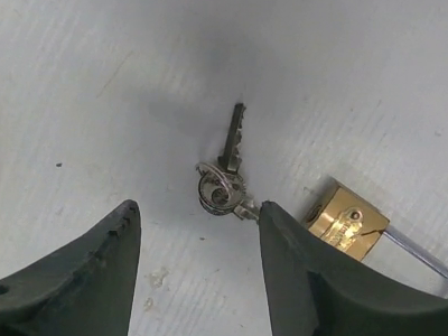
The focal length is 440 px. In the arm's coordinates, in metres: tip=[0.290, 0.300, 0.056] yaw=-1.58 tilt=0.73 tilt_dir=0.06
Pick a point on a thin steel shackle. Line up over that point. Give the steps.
Thin steel shackle: pixel (420, 253)
Where the gripper would land: (205, 188)
Offset right in the image ≈ 0.091 m
Offset up in the image ≈ -0.027 m
Image right, in the arm's axes = (cos(yaw), sin(yaw)) = (cos(-1.58), sin(-1.58)) = (-0.009, -1.000)
Image up, in the arm's axes = (-sin(yaw), cos(yaw)) = (1.000, -0.009)
Move = offset right · image right + offset up · image up = 0.091 · (-0.009, -1.000) + (-0.027) · (1.000, -0.009) = (-0.028, -0.091) m
Goal = tip + move = (0.290, 0.300) + (-0.028, -0.091) = (0.262, 0.209) m
Distance to move = √((-0.028)² + (-0.091)²) = 0.095 m
Lined up before the move (within 0.02 m)? 0.095 ≥ 0.02, so no
